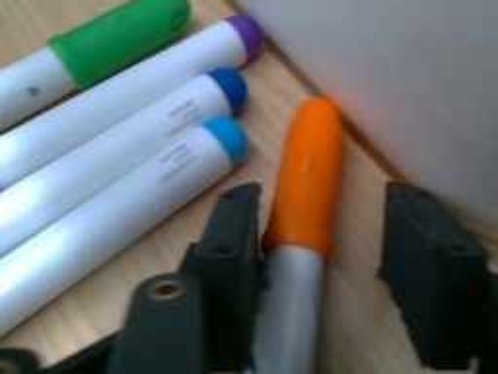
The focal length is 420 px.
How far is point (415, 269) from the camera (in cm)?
7.5
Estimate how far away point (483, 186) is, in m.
0.095
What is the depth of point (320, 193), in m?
0.106
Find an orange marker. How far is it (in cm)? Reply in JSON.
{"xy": [298, 240], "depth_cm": 9.4}
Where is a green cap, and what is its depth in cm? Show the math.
Location: (104, 45)
Opposite edges: (64, 65), (187, 6)
Span in pixels = sqrt((187 - 64)^2 + (65 - 6)^2) = 136 px
Actual span ≈ 4.4 cm
Depth = focal length * actual span / span in pixels = 420 * 4.4 / 136 = 13.6 cm
